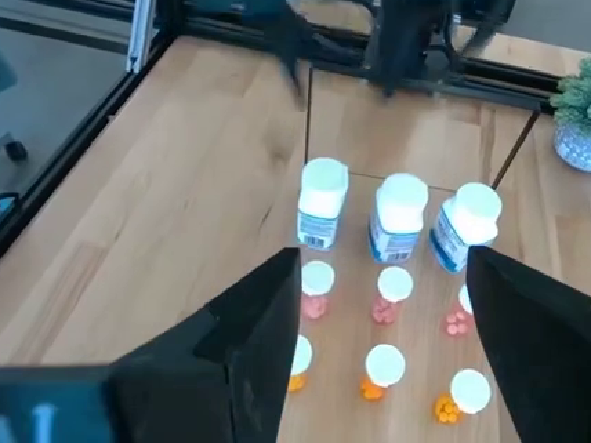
Prompt: Who is nearer to the camera, the white cap at 470,385 or the bottle at 326,173?
Response: white cap

Prompt: Tell me how wide the white cap at 470,385 is. Use centimetres. Leave out the unit.
Response: 2.8

Prompt: Please work out how wide the bottle at 326,173 is. Use centimetres. Leave out the unit.
Response: 3.7

